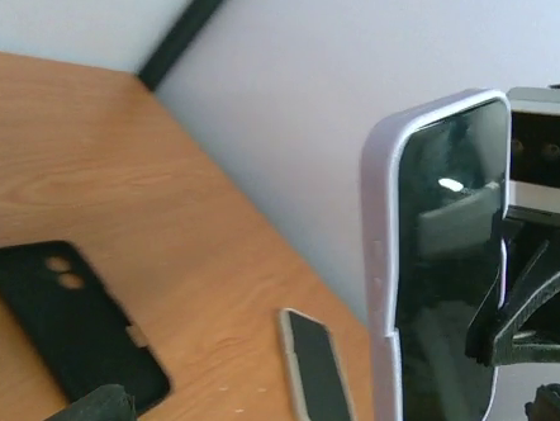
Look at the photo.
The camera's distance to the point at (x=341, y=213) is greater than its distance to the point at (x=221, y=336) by 26.3 centimeters.
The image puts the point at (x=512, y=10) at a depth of 61.5 centimeters.
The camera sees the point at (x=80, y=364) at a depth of 34.1 centimeters.
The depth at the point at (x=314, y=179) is 74.1 centimeters.
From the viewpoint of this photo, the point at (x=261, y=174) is 77.1 centimeters away.
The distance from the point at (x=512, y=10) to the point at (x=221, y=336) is 53.3 centimeters.
